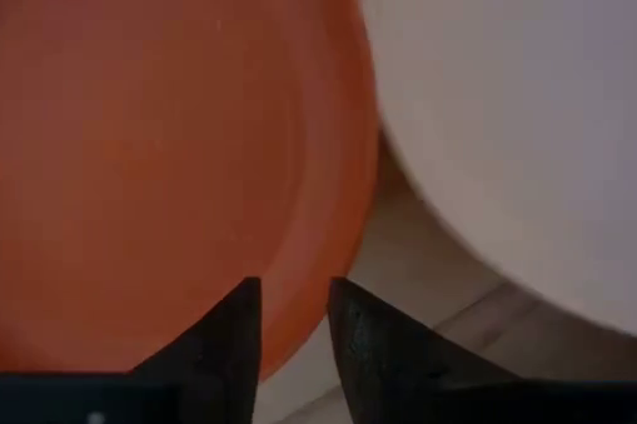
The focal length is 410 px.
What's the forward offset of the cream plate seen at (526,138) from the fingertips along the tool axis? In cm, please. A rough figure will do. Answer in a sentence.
Projected onto the approach axis, the distance from the fingertips to the cream plate seen at (526,138) comes to 1 centimetre.

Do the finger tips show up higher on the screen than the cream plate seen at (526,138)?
No.

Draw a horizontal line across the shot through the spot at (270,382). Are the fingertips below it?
No.

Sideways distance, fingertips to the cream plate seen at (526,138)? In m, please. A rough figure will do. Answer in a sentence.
The lateral shift required before the jaws line up with the cream plate seen at (526,138) is 0.06 metres right.

